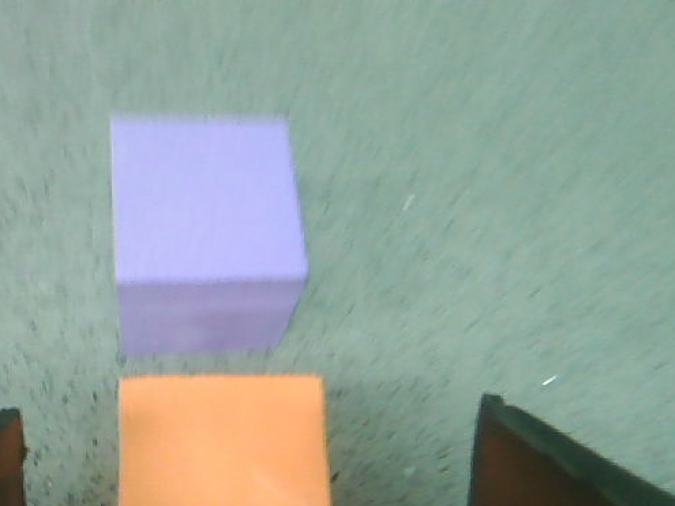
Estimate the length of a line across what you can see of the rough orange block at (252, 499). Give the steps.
Actual size: about 5.6 cm
Opposite edges: (119, 499), (329, 499)
Size in pixels = 329 - 119 = 210 px
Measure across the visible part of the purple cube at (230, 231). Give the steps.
Actual size: about 6.0 cm
Opposite edges: (114, 236), (301, 228)
Size in pixels = sqrt((301 - 114)^2 + (236 - 228)^2) = 187 px
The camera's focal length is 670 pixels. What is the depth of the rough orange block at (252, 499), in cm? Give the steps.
Distance from the camera = focal length * actual size / size in pixels = 670 * 5.6 / 210 = 17.9 cm
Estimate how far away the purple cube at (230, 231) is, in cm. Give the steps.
Distance from the camera = focal length * actual size / size in pixels = 670 * 6.0 / 187 = 21.5 cm
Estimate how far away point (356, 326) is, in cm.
27.4
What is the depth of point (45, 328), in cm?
25.6
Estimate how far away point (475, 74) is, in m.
0.35
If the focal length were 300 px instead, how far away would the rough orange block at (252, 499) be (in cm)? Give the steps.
Distance from the camera = focal length * actual size / size in pixels = 300 * 5.6 / 210 = 8.0 cm
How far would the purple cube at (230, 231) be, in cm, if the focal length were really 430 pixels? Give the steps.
Distance from the camera = focal length * actual size / size in pixels = 430 * 6.0 / 187 = 13.8 cm
